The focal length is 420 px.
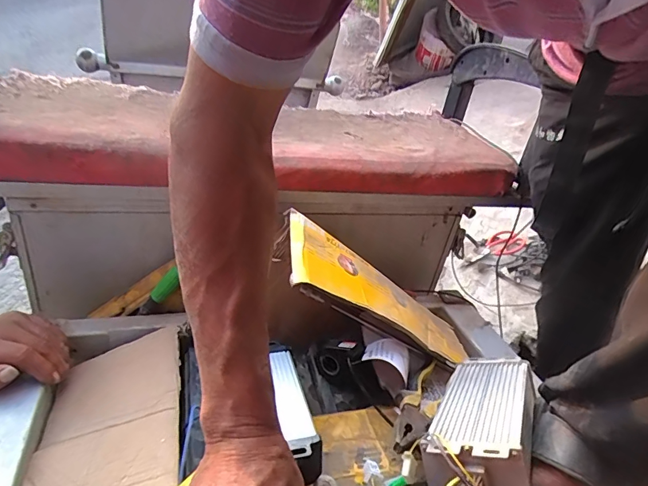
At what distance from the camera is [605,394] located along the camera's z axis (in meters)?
0.32

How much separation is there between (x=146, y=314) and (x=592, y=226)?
0.61 m

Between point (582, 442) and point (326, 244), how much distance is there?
0.32 metres

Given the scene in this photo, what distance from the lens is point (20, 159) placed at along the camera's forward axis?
0.47 meters

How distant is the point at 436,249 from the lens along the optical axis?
2.434 feet

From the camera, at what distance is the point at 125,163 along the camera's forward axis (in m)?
0.52

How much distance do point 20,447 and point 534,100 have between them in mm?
2203

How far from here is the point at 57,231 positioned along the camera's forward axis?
0.53m

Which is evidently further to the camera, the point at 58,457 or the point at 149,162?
the point at 149,162

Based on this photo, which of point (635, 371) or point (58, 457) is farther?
point (58, 457)

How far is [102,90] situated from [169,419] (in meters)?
0.54

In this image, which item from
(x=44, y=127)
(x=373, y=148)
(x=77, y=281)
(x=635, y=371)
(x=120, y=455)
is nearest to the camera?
(x=635, y=371)

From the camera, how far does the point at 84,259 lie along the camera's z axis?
55.9cm

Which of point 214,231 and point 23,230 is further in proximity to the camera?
point 23,230

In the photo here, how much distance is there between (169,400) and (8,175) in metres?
0.32

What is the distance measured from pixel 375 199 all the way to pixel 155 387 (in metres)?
0.39

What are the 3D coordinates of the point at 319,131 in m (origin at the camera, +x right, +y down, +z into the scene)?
(-0.007, -0.192, 0.731)

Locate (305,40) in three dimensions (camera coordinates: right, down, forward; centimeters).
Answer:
(-1.3, -14.2, 29.6)

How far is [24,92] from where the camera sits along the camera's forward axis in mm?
609

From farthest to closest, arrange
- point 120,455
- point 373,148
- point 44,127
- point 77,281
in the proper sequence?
1. point 373,148
2. point 77,281
3. point 44,127
4. point 120,455

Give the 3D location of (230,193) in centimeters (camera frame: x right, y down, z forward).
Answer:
(-7.1, -3.7, 32.1)

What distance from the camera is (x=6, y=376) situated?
1.376 feet

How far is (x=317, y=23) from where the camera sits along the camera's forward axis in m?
0.30
